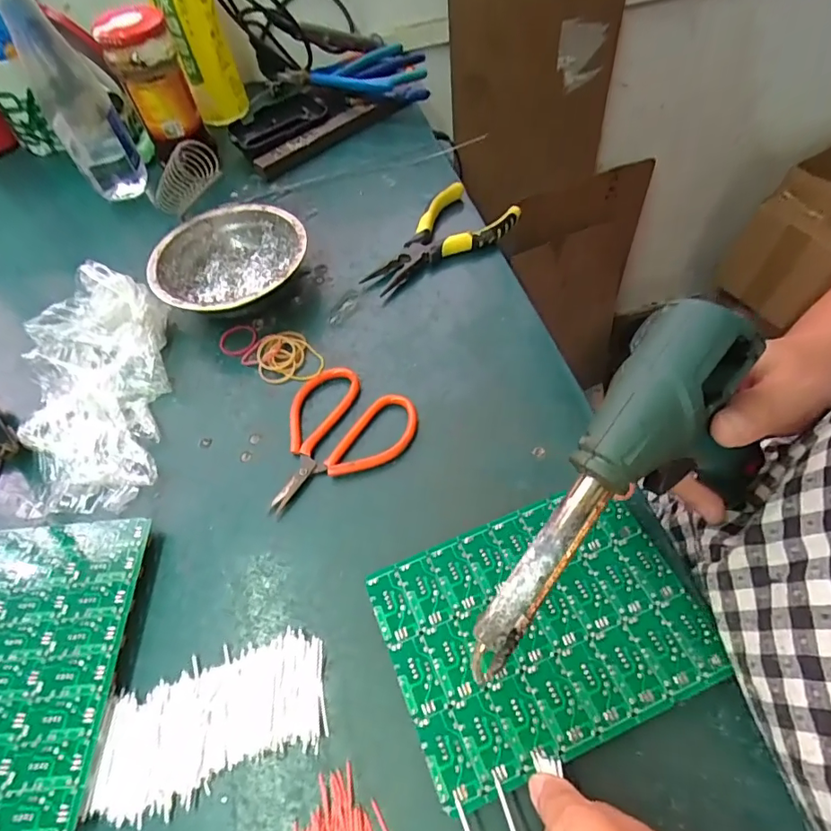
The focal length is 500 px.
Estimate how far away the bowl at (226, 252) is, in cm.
42.3
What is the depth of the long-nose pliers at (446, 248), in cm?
43.9
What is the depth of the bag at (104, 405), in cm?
36.8
